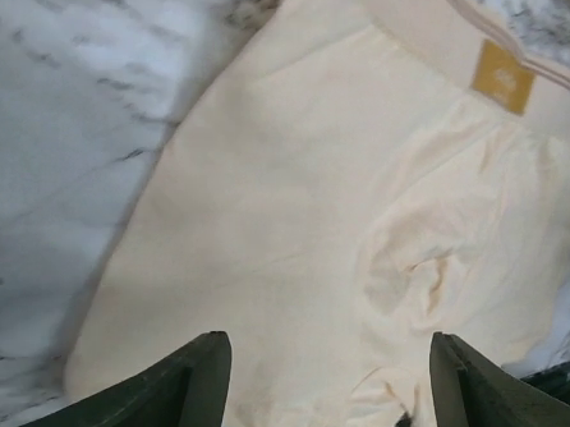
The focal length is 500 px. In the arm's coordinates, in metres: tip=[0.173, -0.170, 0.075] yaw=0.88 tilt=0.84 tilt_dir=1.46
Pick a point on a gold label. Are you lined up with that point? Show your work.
Gold label: pixel (502, 79)
Spot straight below the gripper: (217, 276)
Error right in the picture: about 0.178 m
Error up in the picture: about 0.062 m
Picture right, in the arm's axes = (cos(yaw), sin(yaw)) = (cos(0.88), sin(0.88)) = (0.637, 0.771)
Picture up, in the arm's axes = (-sin(yaw), cos(yaw)) = (-0.771, 0.637)
Move = error right * picture right + error up * picture up = 0.178 * (0.637, 0.771) + 0.062 * (-0.771, 0.637) = (0.066, 0.177) m
Target = tip + move = (0.173, -0.170) + (0.066, 0.177) = (0.239, 0.007) m
Length of the move = sqrt(0.066^2 + 0.177^2) = 0.189 m
Lined up (within 0.02 m)? 0.189 >= 0.02, so no
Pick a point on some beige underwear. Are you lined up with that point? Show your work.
Beige underwear: pixel (371, 188)
Spot straight below the gripper: (217, 276)
Error right in the picture: about 0.082 m
Error up in the picture: about 0.018 m
Picture right, in the arm's axes = (cos(yaw), sin(yaw)) = (cos(0.88), sin(0.88)) = (0.637, 0.771)
Picture up, in the arm's axes = (-sin(yaw), cos(yaw)) = (-0.771, 0.637)
Move = error right * picture right + error up * picture up = 0.082 * (0.637, 0.771) + 0.018 * (-0.771, 0.637) = (0.038, 0.075) m
Target = tip + move = (0.173, -0.170) + (0.038, 0.075) = (0.211, -0.095) m
Length of the move = sqrt(0.038^2 + 0.075^2) = 0.084 m
Lined up (within 0.02 m)? 0.084 >= 0.02, so no
